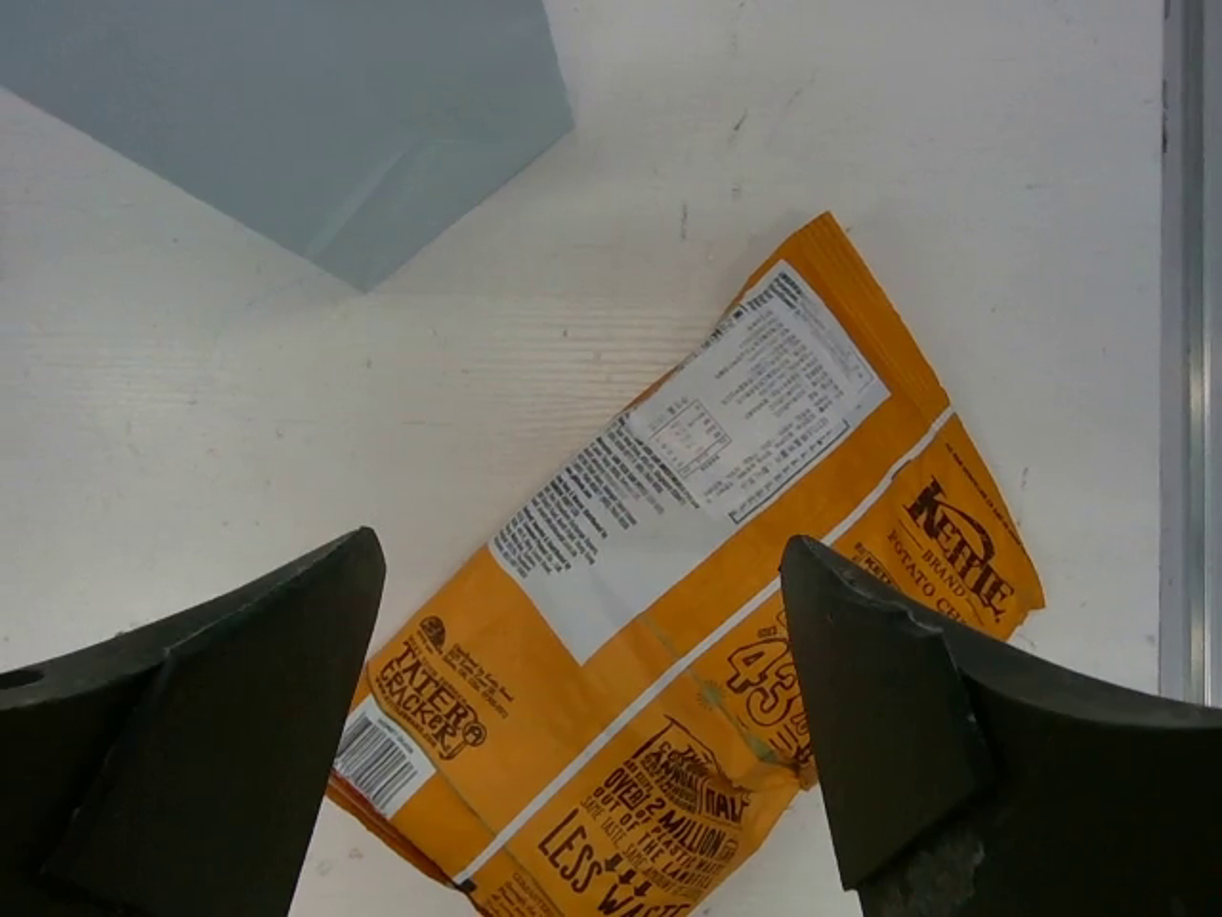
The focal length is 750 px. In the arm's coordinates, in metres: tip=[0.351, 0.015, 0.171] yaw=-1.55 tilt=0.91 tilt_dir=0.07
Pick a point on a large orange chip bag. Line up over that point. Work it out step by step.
Large orange chip bag: pixel (707, 631)
Where the gripper would land: (613, 523)
Offset right in the picture ≈ 0.032 m
Offset up in the picture ≈ -0.036 m
Picture right, in the arm's axes = (cos(yaw), sin(yaw)) = (cos(-1.55), sin(-1.55)) = (0.021, -1.000)
Picture up, in the arm's axes = (-sin(yaw), cos(yaw)) = (1.000, 0.021)
Move = offset right * picture right + offset up * picture up = 0.032 * (0.021, -1.000) + (-0.036) * (1.000, 0.021) = (-0.035, -0.033) m
New position = tip + move = (0.351, 0.015) + (-0.035, -0.033) = (0.316, -0.018) m
Distance to move = sqrt((-0.035)^2 + (-0.033)^2) = 0.048 m
Already lined up (within 0.02 m)? 0.048 >= 0.02, so no
